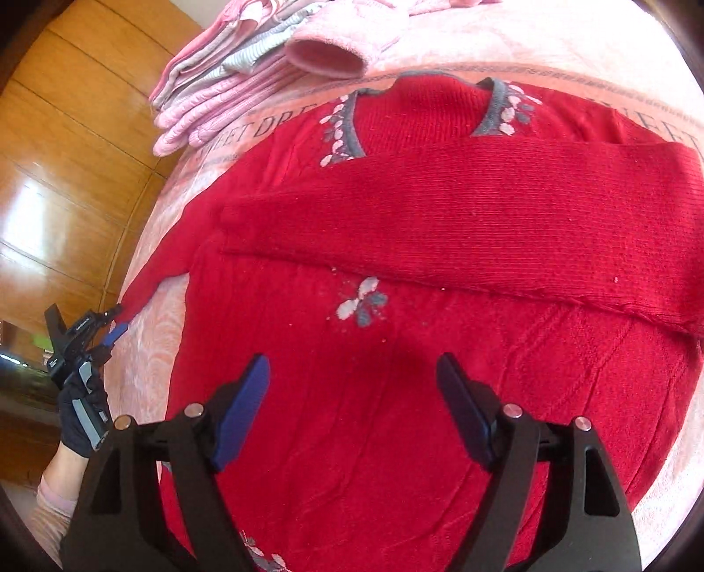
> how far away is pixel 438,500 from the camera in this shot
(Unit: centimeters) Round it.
I'd say 10 centimeters.
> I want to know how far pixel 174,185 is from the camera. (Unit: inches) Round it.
Its depth is about 18 inches.
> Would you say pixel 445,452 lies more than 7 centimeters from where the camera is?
Yes.
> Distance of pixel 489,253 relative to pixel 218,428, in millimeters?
The distance is about 139 millimeters.
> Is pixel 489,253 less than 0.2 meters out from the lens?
Yes.
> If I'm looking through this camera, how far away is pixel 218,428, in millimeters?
66 millimeters.
